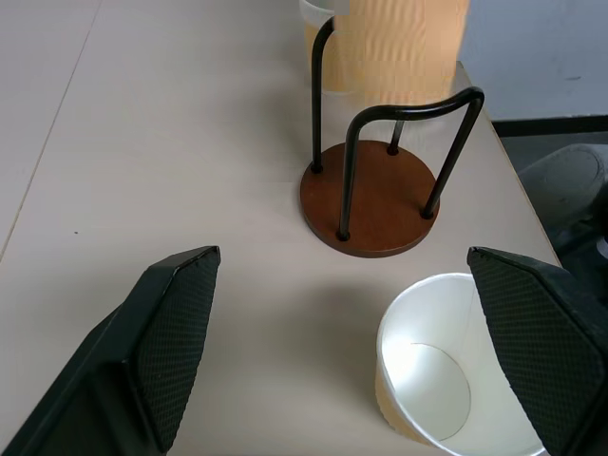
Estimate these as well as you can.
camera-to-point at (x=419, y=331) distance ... 207 millimeters
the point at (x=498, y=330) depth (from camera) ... 89 millimeters
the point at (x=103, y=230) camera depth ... 283 millimeters
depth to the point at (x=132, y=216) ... 289 millimeters
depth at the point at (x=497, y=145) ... 313 millimeters
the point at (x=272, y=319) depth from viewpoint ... 244 millimeters
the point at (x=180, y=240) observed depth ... 277 millimeters
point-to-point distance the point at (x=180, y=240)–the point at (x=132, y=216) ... 47 millimeters
